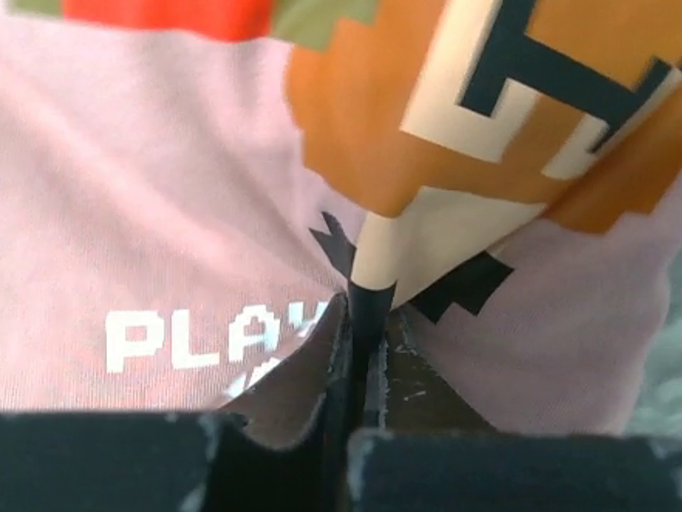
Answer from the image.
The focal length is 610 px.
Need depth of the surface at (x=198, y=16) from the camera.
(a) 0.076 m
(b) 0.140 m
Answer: b
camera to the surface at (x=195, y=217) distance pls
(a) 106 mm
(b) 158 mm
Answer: b
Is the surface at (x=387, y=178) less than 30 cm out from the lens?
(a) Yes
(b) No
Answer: a
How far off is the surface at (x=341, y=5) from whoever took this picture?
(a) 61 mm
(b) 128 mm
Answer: b
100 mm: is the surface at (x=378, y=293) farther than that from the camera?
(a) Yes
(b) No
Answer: a
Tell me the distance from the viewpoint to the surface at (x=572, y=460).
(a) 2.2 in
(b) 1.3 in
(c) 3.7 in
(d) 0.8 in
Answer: b
